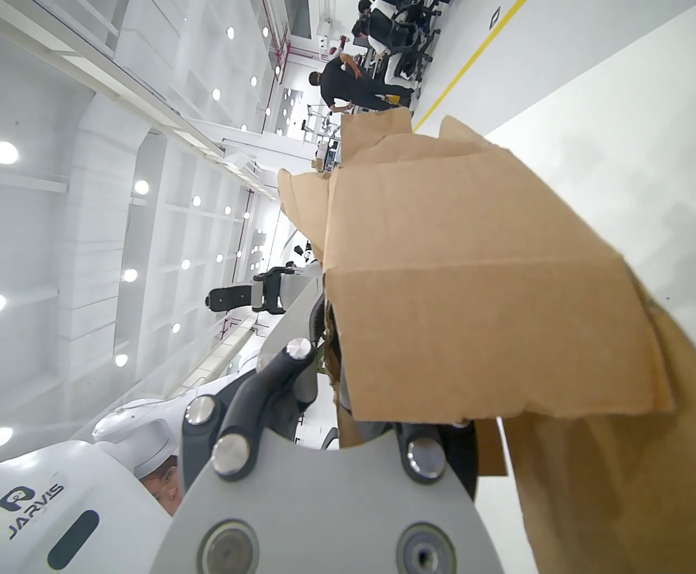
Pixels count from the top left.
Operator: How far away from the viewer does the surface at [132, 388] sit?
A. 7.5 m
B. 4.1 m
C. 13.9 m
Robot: B.
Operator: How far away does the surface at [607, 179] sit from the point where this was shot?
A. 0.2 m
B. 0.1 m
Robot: A.
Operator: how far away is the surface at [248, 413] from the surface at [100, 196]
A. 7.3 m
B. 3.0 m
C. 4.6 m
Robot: C.
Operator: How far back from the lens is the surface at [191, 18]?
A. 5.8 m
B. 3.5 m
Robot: B.
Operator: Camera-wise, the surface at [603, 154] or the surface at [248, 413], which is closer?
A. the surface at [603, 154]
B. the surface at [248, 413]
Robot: B.
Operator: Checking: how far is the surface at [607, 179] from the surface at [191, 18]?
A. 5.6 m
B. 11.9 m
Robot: A.
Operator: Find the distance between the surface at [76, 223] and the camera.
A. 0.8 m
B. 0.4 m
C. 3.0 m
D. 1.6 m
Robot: C.
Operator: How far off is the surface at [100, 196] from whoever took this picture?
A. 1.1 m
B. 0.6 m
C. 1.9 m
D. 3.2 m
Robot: D.
